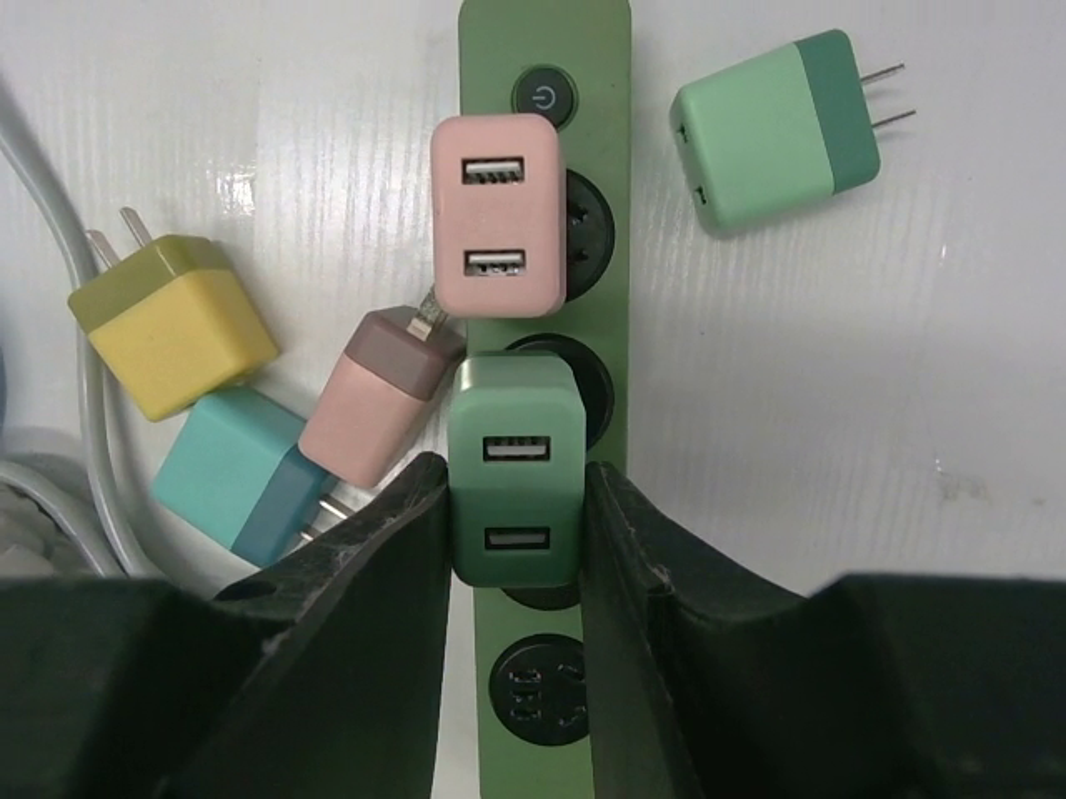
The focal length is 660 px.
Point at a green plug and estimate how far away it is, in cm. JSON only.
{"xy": [517, 423], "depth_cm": 12.0}
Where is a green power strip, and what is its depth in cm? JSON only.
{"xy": [542, 57], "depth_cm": 17.0}
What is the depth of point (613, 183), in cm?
17.5
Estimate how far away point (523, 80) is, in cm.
17.1
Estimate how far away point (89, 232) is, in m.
0.197
